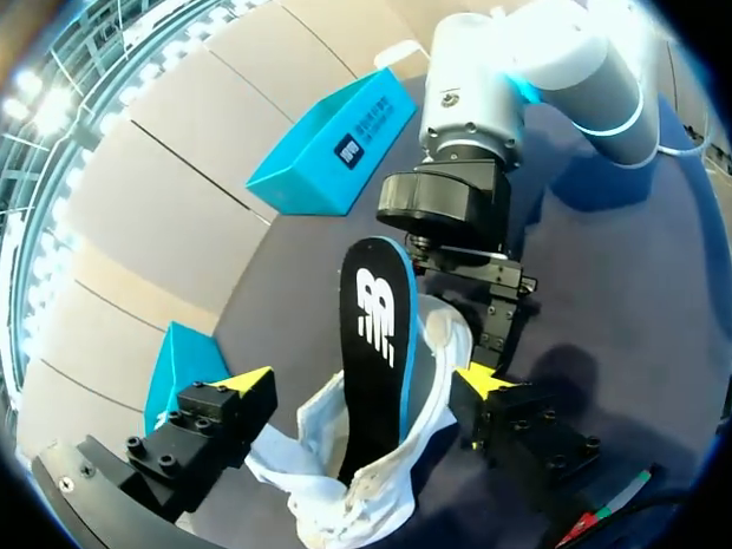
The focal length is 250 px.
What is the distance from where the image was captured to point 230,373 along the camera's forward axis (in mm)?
460

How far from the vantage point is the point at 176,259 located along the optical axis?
1372mm

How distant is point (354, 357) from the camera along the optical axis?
172mm

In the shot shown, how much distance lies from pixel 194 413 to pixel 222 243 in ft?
5.951

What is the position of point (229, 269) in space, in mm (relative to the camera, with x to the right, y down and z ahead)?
(-1012, -37, 1660)

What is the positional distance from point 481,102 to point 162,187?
5.879 feet

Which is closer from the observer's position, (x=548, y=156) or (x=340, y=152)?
(x=548, y=156)

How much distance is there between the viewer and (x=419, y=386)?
15.1cm

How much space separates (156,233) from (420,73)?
2.511 meters

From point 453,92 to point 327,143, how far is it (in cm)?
29.2

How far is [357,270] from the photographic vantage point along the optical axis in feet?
0.524

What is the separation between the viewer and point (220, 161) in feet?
4.502

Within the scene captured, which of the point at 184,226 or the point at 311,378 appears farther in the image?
the point at 184,226

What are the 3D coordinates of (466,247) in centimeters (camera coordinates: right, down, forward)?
(7.2, -1.9, 16.7)

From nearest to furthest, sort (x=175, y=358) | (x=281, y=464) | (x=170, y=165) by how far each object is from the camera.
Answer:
(x=281, y=464) → (x=175, y=358) → (x=170, y=165)

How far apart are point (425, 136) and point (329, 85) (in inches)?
85.95

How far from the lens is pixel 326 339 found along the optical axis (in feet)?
1.115

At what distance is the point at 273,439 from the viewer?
0.461 ft

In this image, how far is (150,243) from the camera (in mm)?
1211

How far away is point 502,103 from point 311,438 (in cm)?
30.8

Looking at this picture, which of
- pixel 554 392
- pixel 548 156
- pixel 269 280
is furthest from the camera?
pixel 269 280

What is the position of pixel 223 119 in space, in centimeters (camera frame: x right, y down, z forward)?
(-98.6, -108.1, 128.2)

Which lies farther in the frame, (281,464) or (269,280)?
(269,280)
